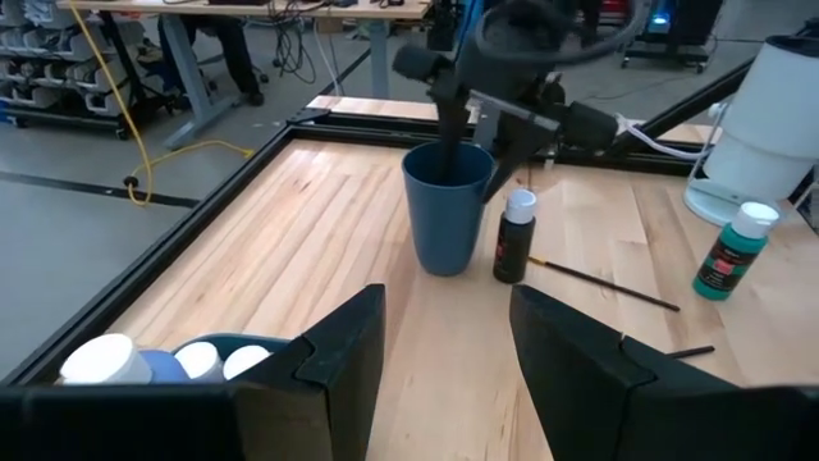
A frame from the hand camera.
Taking error as where the robot ended minus where it should be, in image x increasing rightward: if it should be at the dark blue round cup but ended at the teal paint bottle at (737,247), is the error positive or negative?
Positive.

Should the camera pan left to bring the teal paint bottle at (737,247) to the centre of the shot?
No.

